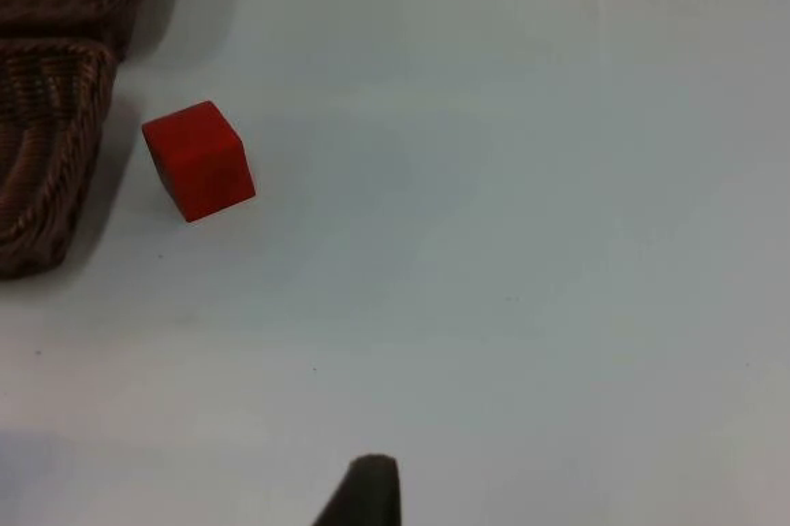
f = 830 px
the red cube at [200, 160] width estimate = 5.8 cm
